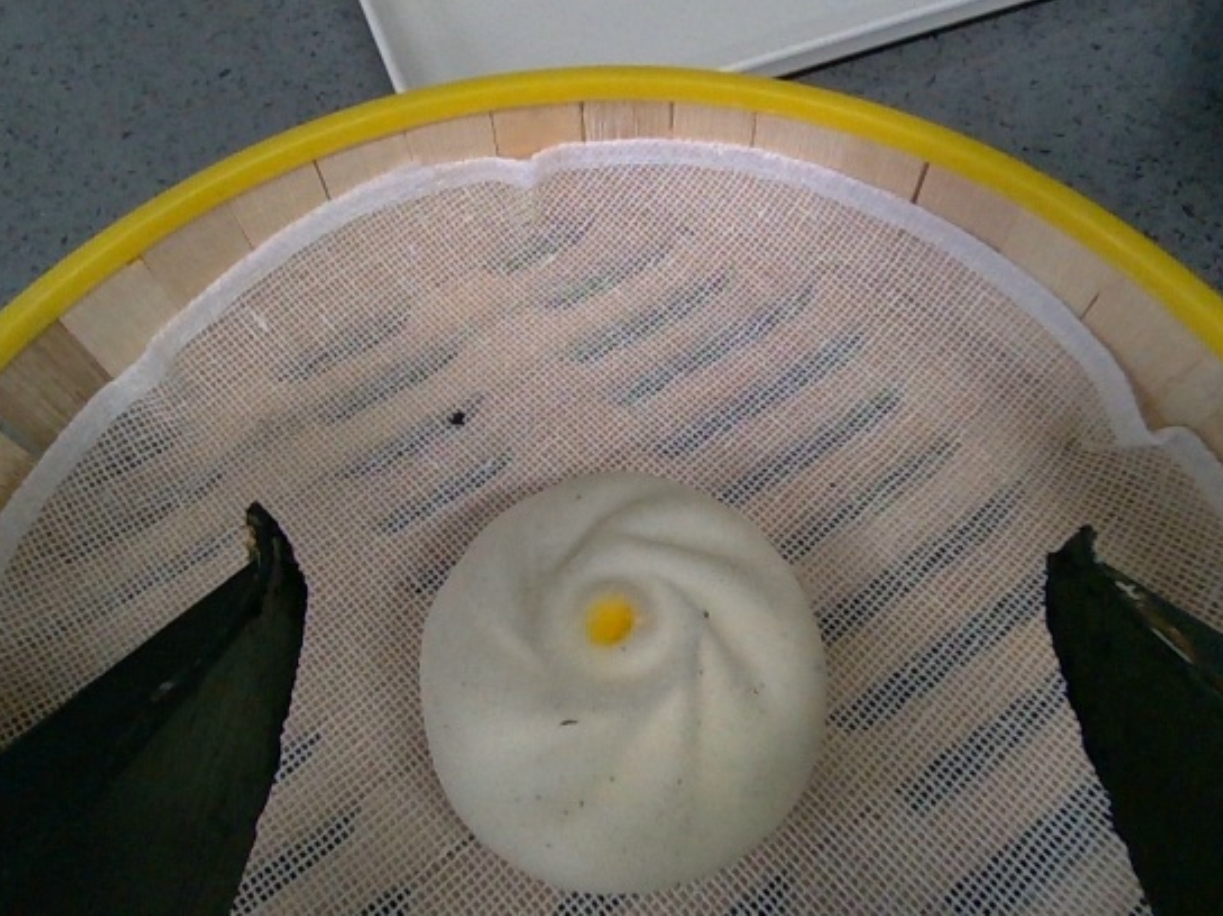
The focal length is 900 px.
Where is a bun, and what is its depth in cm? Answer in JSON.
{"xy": [622, 712], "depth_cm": 10.7}
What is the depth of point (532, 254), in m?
0.18
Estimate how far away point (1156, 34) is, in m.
0.26
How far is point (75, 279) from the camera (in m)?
0.15
